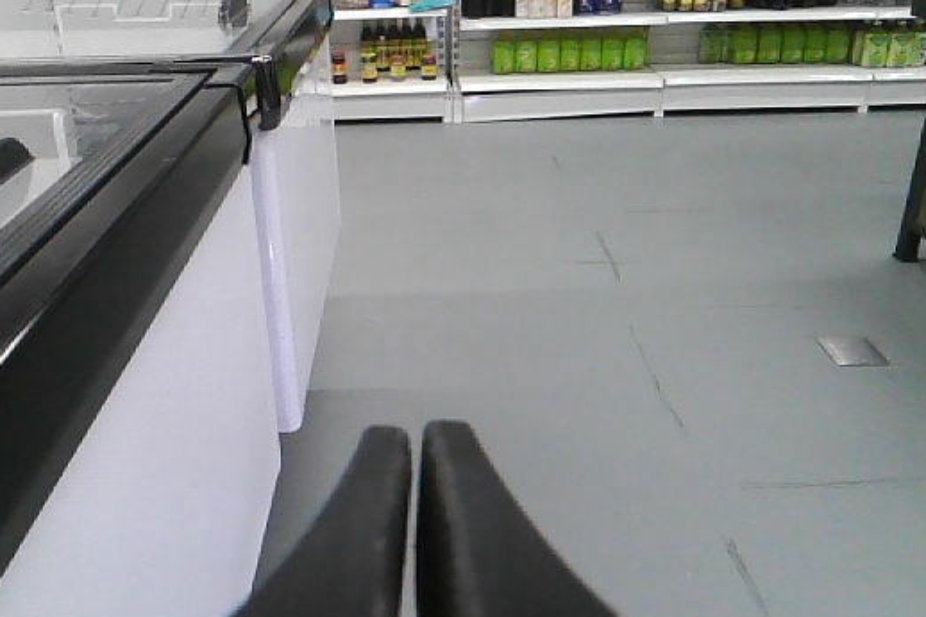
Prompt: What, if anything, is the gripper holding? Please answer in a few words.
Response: Nothing at all.

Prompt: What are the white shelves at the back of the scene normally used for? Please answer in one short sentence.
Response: They are normally used to display products for sale.

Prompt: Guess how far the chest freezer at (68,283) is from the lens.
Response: 444 mm

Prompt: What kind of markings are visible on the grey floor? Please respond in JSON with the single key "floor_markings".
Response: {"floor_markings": "thin dark lines"}

